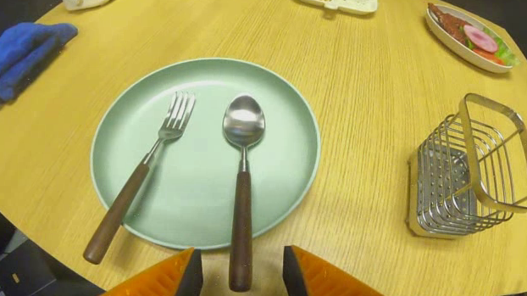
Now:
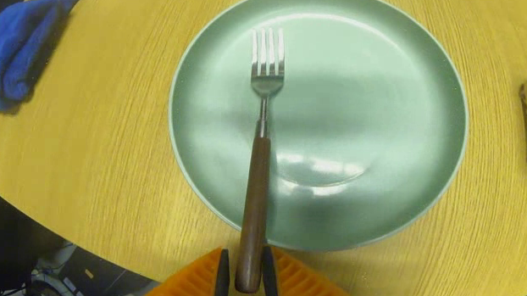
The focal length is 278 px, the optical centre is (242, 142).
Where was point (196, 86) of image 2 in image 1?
[121, 121]
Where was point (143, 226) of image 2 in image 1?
[56, 212]
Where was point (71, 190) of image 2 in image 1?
[17, 177]
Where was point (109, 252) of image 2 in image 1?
[26, 227]
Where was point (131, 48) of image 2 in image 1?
[95, 85]
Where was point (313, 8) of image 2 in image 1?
[225, 77]
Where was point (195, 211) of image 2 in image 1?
[93, 208]
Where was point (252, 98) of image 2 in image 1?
[156, 136]
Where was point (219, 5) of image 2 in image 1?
[166, 66]
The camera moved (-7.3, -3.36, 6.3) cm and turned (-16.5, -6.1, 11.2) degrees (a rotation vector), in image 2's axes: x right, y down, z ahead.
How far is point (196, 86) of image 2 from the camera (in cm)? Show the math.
Same point in image 1: (121, 121)
Lens distortion: too large to triangulate
Depth by eye ~ 20.2 cm
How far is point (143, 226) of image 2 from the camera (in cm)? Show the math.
Same point in image 1: (56, 212)
Lens distortion: too large to triangulate
Depth by eye ~ 20.6 cm
